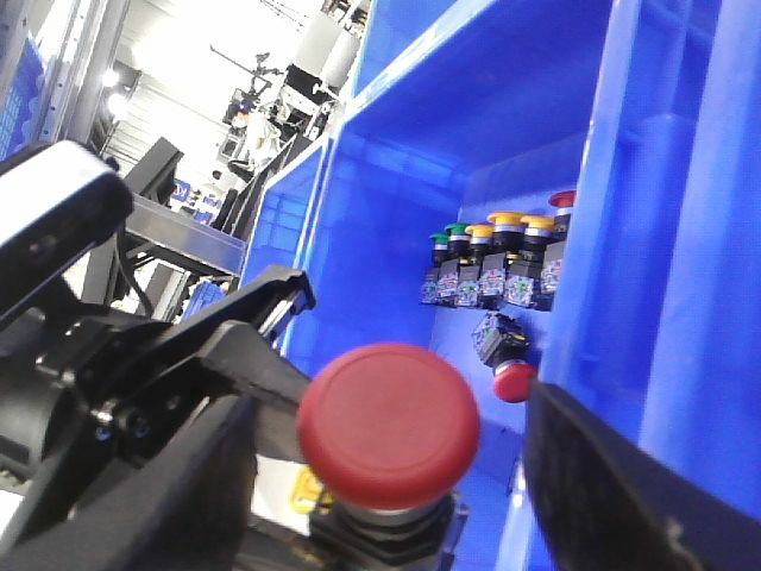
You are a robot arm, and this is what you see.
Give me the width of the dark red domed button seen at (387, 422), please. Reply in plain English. The dark red domed button seen at (387, 422) is roughly 3.7 cm across.
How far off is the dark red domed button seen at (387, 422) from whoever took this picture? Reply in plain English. The dark red domed button seen at (387, 422) sits 11.9 cm from the camera.
